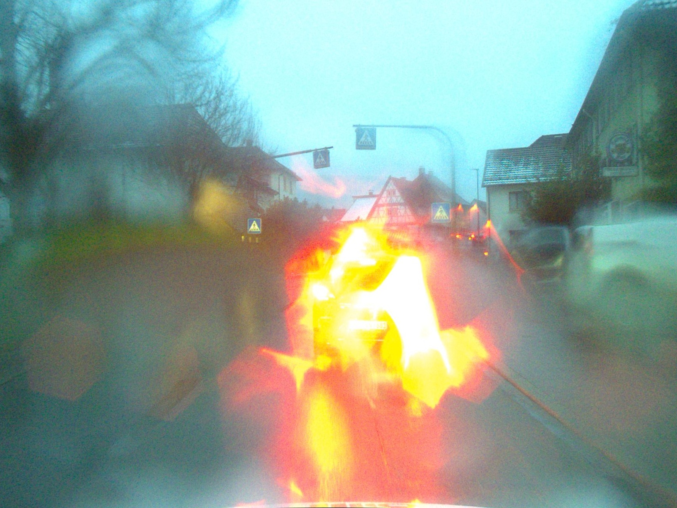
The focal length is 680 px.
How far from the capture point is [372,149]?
27.5 metres

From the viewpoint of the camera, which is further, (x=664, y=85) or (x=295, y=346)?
(x=664, y=85)

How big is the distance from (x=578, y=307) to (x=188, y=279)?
1127 centimetres

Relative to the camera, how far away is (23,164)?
1204 cm

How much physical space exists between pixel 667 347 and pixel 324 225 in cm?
3820

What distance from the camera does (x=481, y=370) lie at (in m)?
8.91

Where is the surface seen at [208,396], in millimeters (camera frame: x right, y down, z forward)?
(-1349, 1416, 7095)

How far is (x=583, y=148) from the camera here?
1114 inches

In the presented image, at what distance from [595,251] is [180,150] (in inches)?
824

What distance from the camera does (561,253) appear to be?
2214 cm

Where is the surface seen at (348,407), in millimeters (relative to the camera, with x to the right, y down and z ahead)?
(125, 1982, 9299)

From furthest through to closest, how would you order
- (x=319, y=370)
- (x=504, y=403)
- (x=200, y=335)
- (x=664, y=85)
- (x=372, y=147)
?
(x=372, y=147)
(x=664, y=85)
(x=200, y=335)
(x=319, y=370)
(x=504, y=403)

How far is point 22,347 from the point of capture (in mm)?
9706

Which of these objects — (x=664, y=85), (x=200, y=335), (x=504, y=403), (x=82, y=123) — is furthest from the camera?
(x=664, y=85)

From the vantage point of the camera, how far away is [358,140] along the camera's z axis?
90.1 ft

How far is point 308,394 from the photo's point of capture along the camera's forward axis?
30.1ft

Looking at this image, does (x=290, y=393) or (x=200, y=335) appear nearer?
(x=290, y=393)

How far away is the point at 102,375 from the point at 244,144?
64.5 ft

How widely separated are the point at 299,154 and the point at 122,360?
26.6 meters

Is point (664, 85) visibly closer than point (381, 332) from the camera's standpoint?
No

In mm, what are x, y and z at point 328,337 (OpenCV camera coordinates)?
(-134, 1091, 9382)

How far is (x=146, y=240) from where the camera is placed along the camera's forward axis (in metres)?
40.4

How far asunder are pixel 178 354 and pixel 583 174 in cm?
2192
